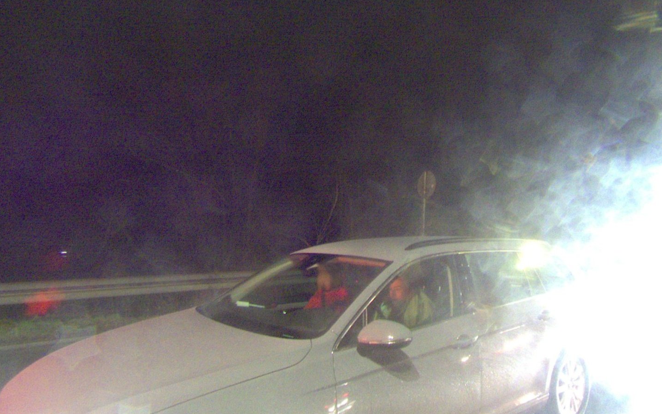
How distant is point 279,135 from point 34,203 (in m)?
47.6

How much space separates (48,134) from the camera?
14283 mm

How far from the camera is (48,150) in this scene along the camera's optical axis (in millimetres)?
14247

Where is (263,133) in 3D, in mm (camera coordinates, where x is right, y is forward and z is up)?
(-2441, 17133, 2555)

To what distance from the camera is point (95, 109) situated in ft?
49.5

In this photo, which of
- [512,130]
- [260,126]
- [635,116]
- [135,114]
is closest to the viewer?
[135,114]

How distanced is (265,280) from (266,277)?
0.04 meters

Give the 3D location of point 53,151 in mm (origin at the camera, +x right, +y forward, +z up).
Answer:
(-8158, 14115, 1557)

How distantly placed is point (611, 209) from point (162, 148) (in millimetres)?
28601

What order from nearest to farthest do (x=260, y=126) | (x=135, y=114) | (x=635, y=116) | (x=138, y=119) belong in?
1. (x=138, y=119)
2. (x=135, y=114)
3. (x=260, y=126)
4. (x=635, y=116)

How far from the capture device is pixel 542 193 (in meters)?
24.8

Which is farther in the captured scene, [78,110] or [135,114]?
[135,114]

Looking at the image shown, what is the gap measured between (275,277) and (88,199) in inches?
498

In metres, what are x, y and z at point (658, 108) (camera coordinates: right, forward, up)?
(31.65, 43.12, 9.10)

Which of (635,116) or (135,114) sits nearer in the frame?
(135,114)

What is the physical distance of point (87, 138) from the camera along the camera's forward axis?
14.9m

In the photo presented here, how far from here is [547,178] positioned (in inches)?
1138

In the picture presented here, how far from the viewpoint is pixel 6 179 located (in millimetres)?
67010

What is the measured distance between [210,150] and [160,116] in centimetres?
365

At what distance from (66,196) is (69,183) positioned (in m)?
3.20

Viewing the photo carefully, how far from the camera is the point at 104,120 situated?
1453 centimetres

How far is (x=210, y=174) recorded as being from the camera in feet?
60.2

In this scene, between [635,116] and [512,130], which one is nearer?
[512,130]
